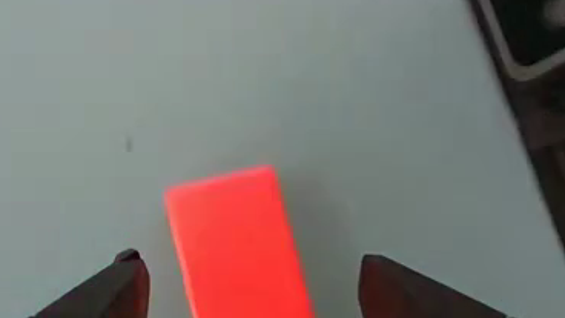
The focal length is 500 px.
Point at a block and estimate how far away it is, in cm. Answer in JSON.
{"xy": [249, 292], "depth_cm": 12.4}
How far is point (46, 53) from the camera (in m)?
0.15
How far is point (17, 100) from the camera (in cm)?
14.4
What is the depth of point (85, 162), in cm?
14.2
